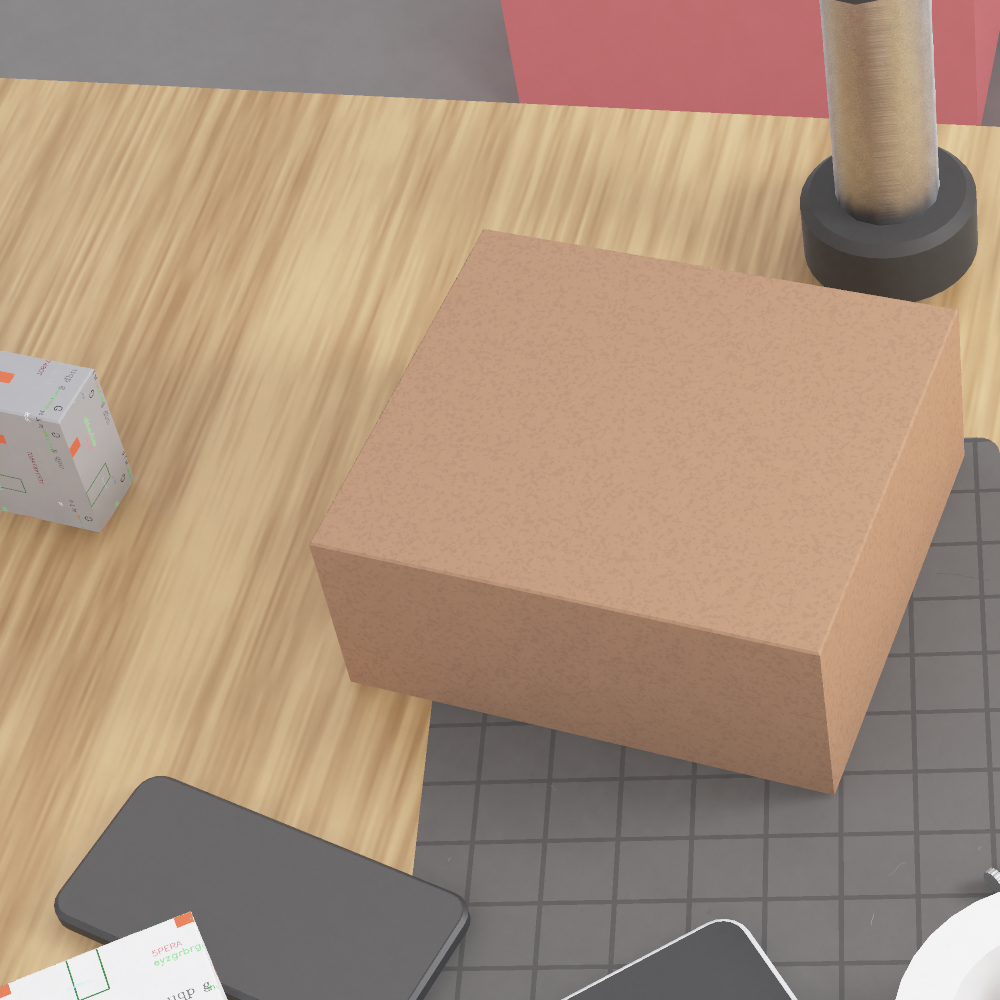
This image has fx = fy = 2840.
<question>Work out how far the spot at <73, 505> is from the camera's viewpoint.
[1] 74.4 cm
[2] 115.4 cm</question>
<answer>2</answer>
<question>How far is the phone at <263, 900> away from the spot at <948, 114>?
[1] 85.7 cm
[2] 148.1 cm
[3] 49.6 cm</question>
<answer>2</answer>
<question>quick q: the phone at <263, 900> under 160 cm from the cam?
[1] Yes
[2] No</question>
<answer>1</answer>
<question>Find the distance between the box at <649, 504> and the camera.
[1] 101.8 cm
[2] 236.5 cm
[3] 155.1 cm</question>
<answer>1</answer>
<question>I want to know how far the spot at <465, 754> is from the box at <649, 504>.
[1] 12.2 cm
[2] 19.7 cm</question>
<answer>1</answer>
